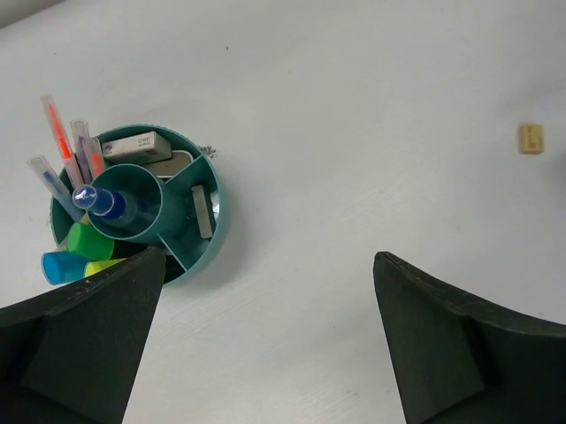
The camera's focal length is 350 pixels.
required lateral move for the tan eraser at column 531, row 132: right
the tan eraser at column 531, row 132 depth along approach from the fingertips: 9.9 in
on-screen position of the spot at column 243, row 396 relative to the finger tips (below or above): below
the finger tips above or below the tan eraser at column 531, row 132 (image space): below
